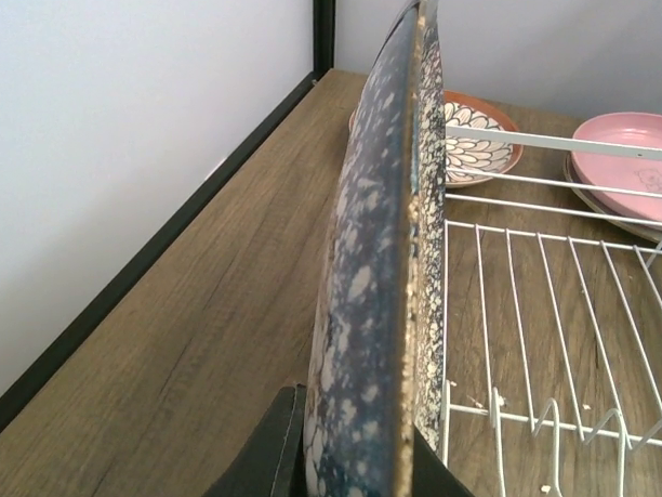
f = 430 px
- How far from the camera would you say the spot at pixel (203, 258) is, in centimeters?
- Around 41.6 centimeters
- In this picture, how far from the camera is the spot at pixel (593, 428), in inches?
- Around 12.1 inches
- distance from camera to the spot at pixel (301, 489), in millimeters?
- Around 68 millimeters
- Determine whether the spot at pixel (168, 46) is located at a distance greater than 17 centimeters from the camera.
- Yes
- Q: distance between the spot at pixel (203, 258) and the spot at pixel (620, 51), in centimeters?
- Around 62.7 centimeters
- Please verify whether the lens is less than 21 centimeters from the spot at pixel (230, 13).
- No
